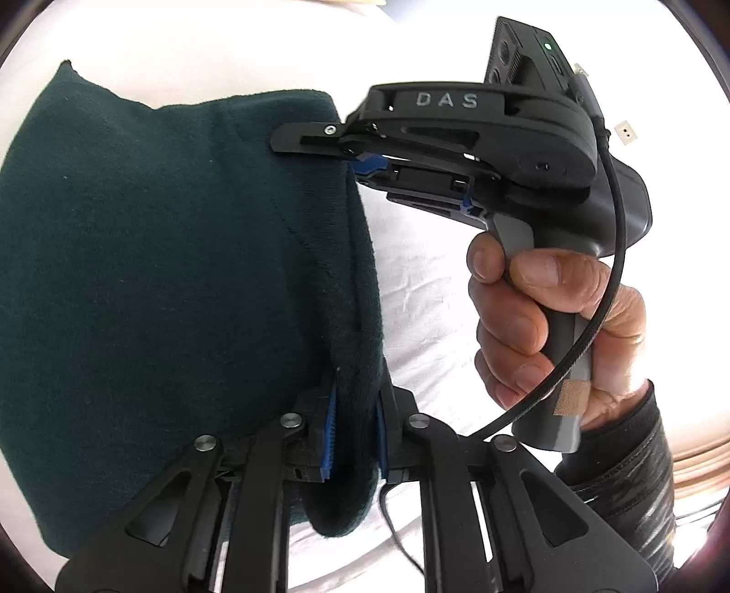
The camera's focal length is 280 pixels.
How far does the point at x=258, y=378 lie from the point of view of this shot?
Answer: 0.121m.
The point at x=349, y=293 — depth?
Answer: 0.119m.
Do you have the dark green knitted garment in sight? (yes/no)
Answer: Yes.
